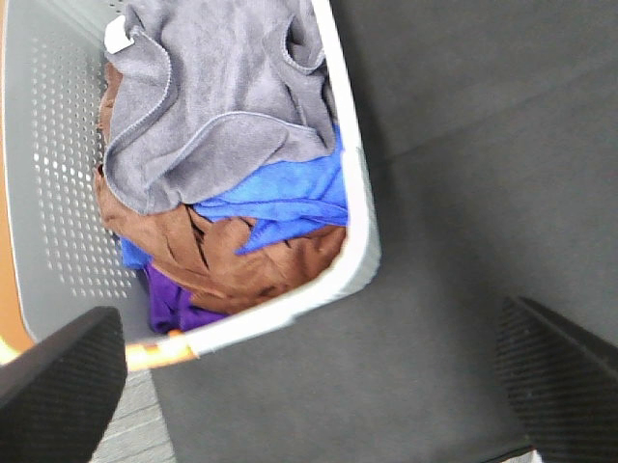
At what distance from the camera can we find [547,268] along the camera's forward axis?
40.5 cm

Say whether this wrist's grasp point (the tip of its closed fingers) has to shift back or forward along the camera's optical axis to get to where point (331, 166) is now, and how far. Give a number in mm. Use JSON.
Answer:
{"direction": "forward", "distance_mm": 285}

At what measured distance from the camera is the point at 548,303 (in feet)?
1.312

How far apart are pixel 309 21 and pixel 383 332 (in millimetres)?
285

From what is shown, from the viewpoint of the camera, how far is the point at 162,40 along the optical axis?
46.7 cm

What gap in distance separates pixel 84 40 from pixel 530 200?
0.472m

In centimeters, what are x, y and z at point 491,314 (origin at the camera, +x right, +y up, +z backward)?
(15.7, -8.9, -41.0)

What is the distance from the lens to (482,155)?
1.435 ft

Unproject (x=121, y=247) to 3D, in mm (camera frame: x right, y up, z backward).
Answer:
(-181, -36, -465)

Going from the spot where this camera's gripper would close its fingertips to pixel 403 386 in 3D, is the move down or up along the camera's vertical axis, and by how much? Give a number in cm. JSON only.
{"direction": "down", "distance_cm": 12.3}

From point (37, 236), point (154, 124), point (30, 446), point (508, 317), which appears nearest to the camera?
point (30, 446)

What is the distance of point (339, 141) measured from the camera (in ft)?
1.326

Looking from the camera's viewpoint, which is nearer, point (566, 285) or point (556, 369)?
point (556, 369)

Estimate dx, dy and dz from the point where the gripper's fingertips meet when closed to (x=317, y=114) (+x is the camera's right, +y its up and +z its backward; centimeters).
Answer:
(0.8, 11.3, -28.3)

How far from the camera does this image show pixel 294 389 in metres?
0.447

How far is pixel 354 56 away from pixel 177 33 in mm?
178

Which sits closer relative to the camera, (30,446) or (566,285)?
(30,446)

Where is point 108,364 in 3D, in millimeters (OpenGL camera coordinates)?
(-46, -36, -111)

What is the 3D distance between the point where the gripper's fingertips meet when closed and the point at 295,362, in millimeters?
348

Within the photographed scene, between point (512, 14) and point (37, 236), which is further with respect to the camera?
point (512, 14)

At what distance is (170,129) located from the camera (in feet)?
1.478

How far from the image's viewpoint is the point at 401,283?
0.436 metres

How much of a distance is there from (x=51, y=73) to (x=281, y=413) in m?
0.383

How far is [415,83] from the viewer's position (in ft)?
1.538

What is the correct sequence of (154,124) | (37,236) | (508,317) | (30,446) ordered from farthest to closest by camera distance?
1. (154,124)
2. (37,236)
3. (508,317)
4. (30,446)

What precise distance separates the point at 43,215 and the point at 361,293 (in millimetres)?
280

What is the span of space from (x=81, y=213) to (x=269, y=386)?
0.235 metres
